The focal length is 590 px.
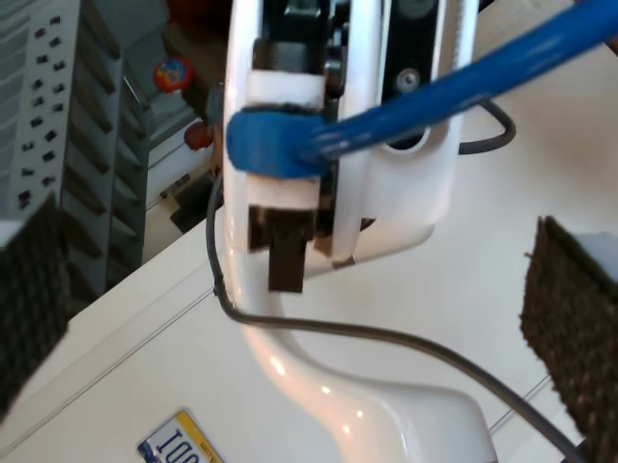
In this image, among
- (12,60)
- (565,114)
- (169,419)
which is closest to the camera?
(169,419)

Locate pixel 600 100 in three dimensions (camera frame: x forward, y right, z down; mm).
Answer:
(1761, 844, -383)

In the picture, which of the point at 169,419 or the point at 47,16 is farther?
the point at 47,16

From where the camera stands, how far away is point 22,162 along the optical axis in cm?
307.7

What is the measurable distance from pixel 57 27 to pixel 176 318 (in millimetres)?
2939

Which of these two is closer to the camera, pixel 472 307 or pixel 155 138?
pixel 472 307

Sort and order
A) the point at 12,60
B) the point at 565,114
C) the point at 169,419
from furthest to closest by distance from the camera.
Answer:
the point at 12,60 → the point at 565,114 → the point at 169,419

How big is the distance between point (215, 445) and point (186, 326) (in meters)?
0.254

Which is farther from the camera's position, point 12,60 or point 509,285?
point 12,60

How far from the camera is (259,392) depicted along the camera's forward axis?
4.055 ft

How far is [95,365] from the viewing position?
1.263 meters

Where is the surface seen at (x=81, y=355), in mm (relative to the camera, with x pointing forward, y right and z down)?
(1272, -503, 271)

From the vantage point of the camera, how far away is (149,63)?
433.3 centimetres

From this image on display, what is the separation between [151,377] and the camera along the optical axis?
1.253 metres

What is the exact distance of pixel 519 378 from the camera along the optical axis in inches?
53.38

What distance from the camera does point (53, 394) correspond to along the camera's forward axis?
1245mm

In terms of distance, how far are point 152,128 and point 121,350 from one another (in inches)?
138.33

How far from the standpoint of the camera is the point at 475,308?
4.714 feet

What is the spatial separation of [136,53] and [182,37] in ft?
2.379

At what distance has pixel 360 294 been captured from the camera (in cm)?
145.1

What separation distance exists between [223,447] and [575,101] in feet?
4.529

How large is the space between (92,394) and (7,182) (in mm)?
2171

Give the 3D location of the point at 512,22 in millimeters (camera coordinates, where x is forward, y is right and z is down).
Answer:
(1833, 607, -641)
